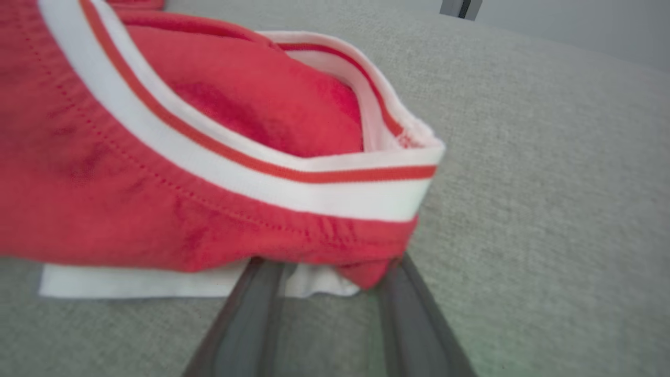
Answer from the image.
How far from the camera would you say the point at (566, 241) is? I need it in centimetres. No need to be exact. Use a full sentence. The estimated depth of the point at (566, 241) from the camera is 9 cm.
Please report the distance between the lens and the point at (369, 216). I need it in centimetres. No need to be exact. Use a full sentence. The distance from the camera to the point at (369, 216) comes out to 7 cm.
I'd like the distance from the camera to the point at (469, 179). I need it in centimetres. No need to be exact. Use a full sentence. The distance from the camera to the point at (469, 179) comes out to 10 cm.
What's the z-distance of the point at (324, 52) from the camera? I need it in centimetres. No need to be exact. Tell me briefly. The camera depth at the point at (324, 52) is 10 cm.
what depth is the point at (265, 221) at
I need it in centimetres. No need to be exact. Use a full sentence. From the lens, the point at (265, 221) is about 7 cm away.
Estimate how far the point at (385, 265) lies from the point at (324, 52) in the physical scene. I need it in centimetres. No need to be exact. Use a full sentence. The real-world distance between the point at (324, 52) and the point at (385, 265) is approximately 8 cm.
